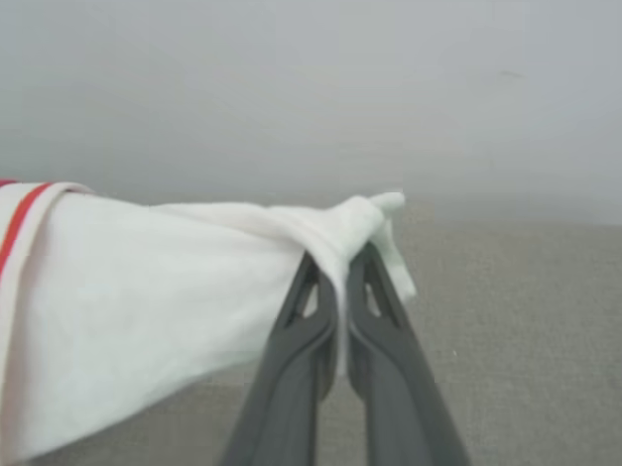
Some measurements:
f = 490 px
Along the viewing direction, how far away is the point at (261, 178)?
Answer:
59.1 centimetres
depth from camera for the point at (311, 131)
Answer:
53.6 centimetres
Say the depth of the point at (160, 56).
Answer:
49.7 centimetres
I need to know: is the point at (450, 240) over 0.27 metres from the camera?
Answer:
yes
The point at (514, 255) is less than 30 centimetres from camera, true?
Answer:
no
